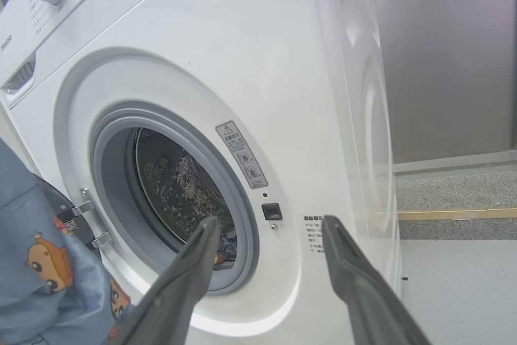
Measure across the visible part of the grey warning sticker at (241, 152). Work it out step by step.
True size ≈ 8.5 cm
Opposite edges: (223, 123), (262, 187)
Size in the image = √((262 − 223)² + (187 − 123)²) = 75 px
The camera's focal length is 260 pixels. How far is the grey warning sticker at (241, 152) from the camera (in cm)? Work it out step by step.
Depth = focal length × true size ÷ size in the image = 260 × 8.5 ÷ 75 = 29.5 cm
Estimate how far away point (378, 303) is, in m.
0.069
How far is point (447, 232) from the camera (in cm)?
85.3
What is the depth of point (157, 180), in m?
0.571
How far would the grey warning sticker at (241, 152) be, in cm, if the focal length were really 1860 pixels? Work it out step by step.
Depth = focal length × true size ÷ size in the image = 1860 × 8.5 ÷ 75 = 210.8 cm
